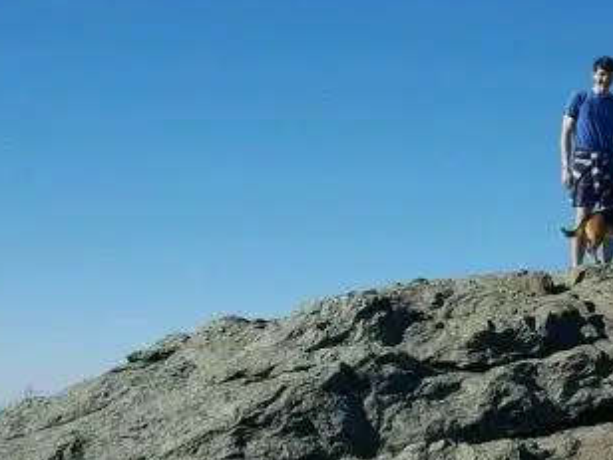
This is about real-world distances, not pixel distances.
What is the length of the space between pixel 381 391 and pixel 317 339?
1.24 metres

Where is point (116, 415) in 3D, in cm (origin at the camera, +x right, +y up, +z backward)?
(-181, -180, -1296)

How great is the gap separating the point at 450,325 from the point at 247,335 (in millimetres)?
2502

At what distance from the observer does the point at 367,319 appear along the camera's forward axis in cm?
1286

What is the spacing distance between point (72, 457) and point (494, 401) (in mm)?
3880

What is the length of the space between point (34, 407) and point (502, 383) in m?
5.37

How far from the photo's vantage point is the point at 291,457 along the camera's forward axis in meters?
11.0

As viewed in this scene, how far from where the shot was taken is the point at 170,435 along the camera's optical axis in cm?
1167

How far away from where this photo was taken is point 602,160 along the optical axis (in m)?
15.5

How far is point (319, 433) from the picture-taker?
11.2 metres

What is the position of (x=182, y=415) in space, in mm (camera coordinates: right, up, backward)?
(-1110, -1692, -12094)

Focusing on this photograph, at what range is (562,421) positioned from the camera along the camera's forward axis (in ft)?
37.5

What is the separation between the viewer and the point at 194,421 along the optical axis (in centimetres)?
1170

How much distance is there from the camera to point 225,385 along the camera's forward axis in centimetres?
1238

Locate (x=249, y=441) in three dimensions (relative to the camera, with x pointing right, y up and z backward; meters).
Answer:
(-0.46, -1.79, -11.18)

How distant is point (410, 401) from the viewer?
1159 centimetres
